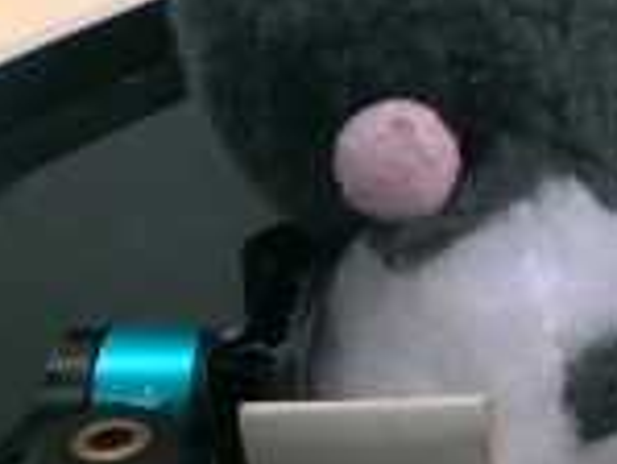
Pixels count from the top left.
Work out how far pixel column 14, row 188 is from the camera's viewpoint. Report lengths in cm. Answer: 31.8
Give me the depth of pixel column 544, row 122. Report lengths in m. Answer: 0.077
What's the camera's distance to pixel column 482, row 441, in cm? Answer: 6.7
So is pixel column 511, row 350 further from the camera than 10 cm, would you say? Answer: No
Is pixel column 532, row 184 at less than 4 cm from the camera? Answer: No
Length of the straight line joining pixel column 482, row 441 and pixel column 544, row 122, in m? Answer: 0.028
